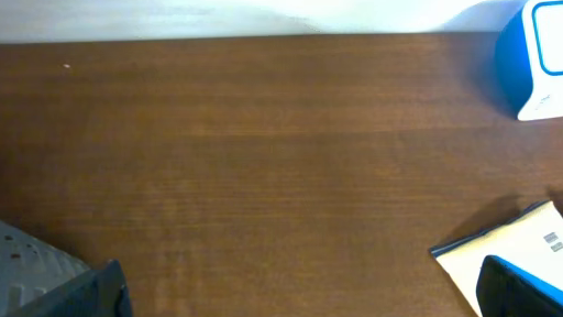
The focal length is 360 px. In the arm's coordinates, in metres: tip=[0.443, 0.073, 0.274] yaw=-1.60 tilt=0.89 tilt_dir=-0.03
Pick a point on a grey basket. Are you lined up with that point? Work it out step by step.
Grey basket: pixel (9, 266)
Spot straight below the gripper: (300, 307)
Error right in the picture ≈ -0.180 m
Error up in the picture ≈ 0.017 m
Picture right, in the arm's axes = (cos(yaw), sin(yaw)) = (cos(-1.60), sin(-1.60)) = (-0.029, -1.000)
Picture up, in the arm's axes = (-sin(yaw), cos(yaw)) = (1.000, -0.029)
Move = error right × picture right + error up × picture up = -0.180 × (-0.029, -1.000) + 0.017 × (1.000, -0.029) = (0.022, 0.180) m
Goal = tip + move = (0.443, 0.073) + (0.022, 0.180) = (0.465, 0.253) m
Length of the move = √(0.022² + 0.180²) = 0.181 m
Lined up (within 0.02 m)? 0.181 ≥ 0.02, so no
